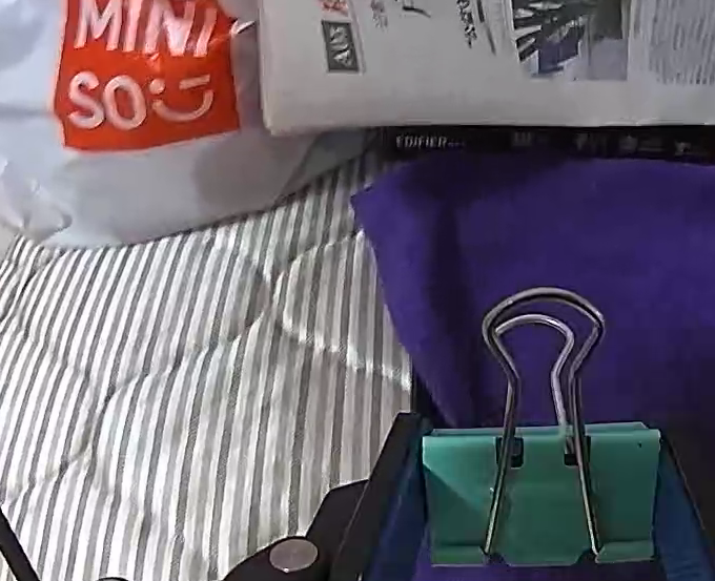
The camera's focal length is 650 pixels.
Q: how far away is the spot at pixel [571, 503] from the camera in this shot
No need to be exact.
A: 10 cm.
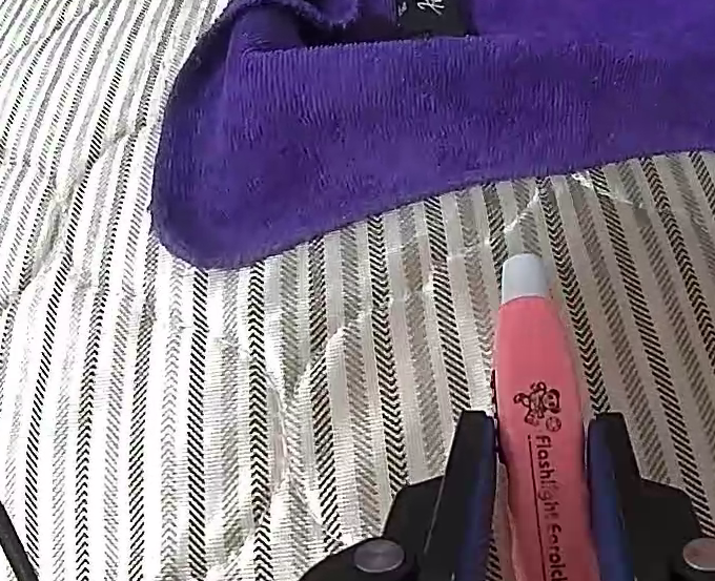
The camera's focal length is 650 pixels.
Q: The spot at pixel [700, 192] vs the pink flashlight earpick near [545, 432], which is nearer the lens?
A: The pink flashlight earpick near [545, 432].
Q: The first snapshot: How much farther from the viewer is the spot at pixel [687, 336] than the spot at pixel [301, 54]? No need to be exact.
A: 6 cm.
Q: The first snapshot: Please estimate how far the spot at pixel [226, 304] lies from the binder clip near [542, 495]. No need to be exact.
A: 23 cm.
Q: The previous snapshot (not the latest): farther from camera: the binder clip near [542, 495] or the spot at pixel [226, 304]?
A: The spot at pixel [226, 304].
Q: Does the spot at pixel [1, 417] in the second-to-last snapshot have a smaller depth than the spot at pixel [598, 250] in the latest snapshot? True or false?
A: False.
